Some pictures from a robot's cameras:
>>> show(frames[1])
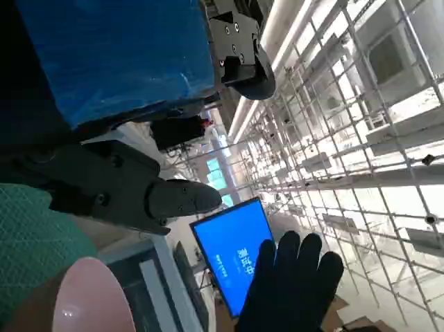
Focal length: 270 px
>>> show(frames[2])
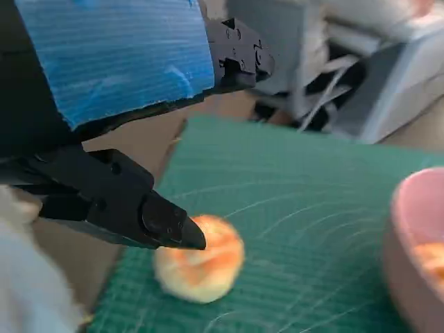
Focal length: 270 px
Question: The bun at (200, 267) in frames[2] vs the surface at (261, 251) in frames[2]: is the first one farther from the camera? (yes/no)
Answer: no

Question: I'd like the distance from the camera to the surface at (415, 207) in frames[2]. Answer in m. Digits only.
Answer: 0.27

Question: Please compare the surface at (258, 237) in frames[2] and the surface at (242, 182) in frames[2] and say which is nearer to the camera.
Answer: surface at (258, 237) in frames[2]

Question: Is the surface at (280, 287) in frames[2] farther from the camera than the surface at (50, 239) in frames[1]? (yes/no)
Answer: no

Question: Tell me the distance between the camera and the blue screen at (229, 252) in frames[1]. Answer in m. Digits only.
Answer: 1.25

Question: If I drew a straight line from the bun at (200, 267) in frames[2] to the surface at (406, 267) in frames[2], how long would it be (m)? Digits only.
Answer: 0.14

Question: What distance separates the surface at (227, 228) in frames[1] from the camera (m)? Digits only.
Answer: 1.26

